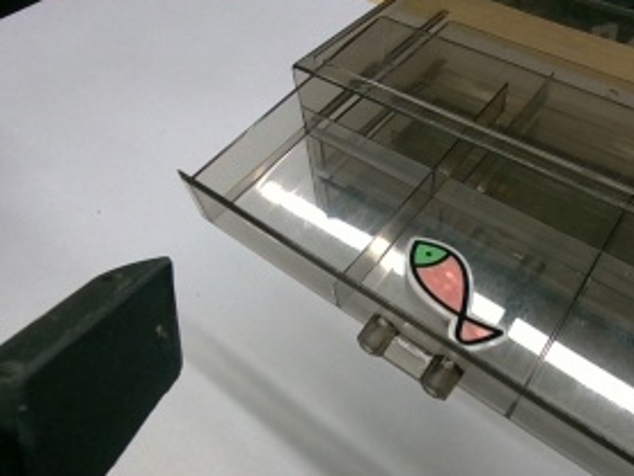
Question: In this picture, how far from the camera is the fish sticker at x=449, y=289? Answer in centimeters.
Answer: approximately 17.7 cm

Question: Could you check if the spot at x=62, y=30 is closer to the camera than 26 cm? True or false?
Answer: false

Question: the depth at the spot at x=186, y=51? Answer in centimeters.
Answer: approximately 43.0 cm

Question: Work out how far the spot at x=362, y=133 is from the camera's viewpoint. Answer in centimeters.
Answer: approximately 21.8 cm

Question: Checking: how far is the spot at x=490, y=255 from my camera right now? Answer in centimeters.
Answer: approximately 18.3 cm

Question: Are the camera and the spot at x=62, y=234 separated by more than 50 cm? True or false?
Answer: false

